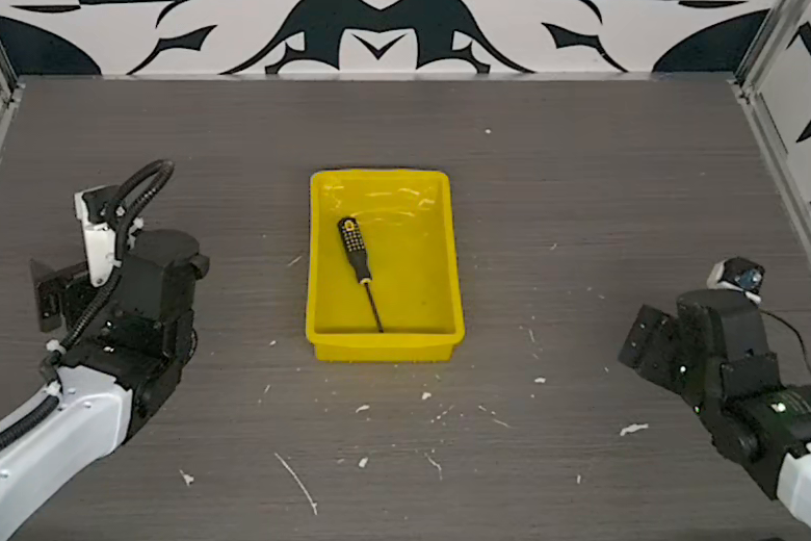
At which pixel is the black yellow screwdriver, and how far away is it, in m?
(351, 233), 1.018 m
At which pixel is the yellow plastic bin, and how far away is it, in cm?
(406, 219), 107.0 cm
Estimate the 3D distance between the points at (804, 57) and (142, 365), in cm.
102.9
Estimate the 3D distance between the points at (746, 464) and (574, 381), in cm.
33.1
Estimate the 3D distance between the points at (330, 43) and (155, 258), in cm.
63.5
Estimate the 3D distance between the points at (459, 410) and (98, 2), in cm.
77.7
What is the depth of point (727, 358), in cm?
64.3
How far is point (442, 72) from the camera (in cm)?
127.3
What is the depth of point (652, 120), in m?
1.238
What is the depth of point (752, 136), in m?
1.200
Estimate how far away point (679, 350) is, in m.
0.764
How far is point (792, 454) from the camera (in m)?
0.565
